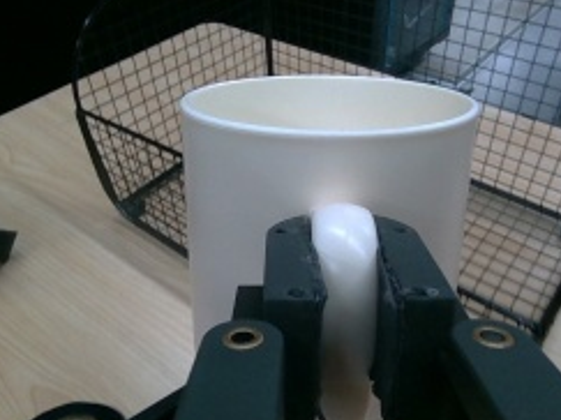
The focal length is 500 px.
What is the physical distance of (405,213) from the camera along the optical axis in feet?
0.352

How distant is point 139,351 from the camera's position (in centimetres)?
32.0

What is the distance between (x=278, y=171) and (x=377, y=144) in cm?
2.0

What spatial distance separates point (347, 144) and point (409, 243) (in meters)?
0.022

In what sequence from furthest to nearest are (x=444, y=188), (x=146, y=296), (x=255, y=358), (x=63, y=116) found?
1. (x=63, y=116)
2. (x=146, y=296)
3. (x=444, y=188)
4. (x=255, y=358)

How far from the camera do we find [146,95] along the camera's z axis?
0.577 m

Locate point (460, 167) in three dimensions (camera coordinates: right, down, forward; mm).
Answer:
(42, -10, 116)

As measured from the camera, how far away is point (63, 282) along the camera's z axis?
0.368 m

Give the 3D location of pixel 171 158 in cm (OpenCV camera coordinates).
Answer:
(-10.1, -4.8, 47.7)

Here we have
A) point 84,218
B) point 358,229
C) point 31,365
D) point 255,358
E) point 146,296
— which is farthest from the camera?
point 84,218

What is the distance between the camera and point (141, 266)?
374 mm

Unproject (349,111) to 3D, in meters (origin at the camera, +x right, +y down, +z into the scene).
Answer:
(0.026, -0.036, 0.187)

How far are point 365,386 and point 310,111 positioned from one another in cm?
12.2

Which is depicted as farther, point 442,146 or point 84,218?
point 84,218

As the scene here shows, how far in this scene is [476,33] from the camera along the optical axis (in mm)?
2093

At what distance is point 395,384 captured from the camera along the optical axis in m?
0.076

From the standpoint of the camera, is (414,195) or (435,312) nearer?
(435,312)

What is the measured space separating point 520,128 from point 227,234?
0.456m

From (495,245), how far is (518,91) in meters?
1.491

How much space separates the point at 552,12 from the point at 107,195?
2.376 metres

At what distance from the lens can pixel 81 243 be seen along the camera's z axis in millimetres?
398

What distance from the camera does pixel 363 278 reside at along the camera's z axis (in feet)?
0.275
